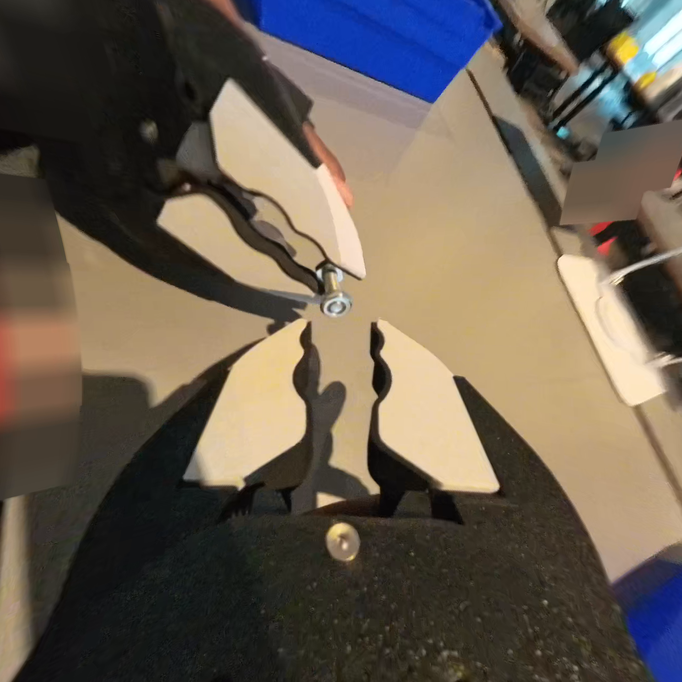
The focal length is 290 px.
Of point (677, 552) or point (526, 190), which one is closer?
point (677, 552)

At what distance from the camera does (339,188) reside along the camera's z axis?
0.483ft

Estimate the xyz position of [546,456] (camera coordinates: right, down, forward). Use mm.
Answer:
(193, 109, 269)

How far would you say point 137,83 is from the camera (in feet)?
0.33

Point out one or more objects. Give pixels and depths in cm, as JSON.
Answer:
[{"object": "white tray", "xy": [609, 332], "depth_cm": 41.0}, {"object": "blue bin", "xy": [369, 40], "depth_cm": 33.1}, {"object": "bolt", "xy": [335, 304], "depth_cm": 13.4}, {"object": "nut", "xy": [326, 275], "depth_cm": 14.5}]

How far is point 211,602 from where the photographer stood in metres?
0.04

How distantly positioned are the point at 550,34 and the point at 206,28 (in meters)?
3.00

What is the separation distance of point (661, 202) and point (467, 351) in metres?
2.09

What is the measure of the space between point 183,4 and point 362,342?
180 mm

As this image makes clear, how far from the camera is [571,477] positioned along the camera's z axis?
0.27 meters

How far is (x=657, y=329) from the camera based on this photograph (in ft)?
4.84

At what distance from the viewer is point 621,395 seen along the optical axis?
369mm

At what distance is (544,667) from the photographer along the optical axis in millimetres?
37

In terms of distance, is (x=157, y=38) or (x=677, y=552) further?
(x=677, y=552)

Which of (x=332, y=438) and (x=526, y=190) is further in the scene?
(x=526, y=190)

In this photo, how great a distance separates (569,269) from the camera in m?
0.43

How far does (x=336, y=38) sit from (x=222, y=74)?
0.34 m

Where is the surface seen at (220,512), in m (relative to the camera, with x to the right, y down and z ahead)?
(-0.024, 0.034, 0.057)
